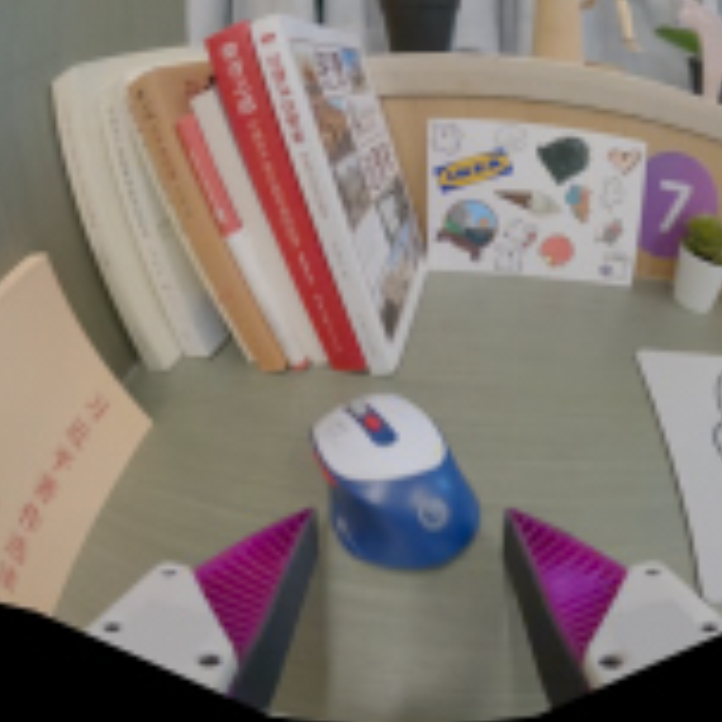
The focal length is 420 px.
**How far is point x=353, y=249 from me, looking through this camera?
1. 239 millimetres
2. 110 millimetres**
1. 239 millimetres

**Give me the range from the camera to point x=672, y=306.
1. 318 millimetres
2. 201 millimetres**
1. 318 millimetres

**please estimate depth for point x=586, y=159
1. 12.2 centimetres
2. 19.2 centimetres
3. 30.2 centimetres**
3. 30.2 centimetres

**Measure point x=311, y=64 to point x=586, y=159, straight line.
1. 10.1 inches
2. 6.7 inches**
1. 10.1 inches

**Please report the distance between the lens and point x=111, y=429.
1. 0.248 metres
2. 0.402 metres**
1. 0.248 metres

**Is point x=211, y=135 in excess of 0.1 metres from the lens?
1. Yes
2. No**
1. Yes

